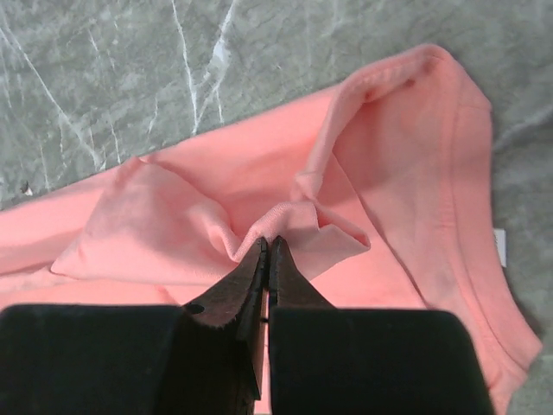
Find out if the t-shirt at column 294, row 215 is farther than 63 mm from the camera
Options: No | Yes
Yes
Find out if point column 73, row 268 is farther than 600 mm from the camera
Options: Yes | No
No
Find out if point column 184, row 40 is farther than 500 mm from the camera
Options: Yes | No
No
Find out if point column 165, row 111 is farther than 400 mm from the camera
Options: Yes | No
No
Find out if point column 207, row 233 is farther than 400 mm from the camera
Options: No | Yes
No
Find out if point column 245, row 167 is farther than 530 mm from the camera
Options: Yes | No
No
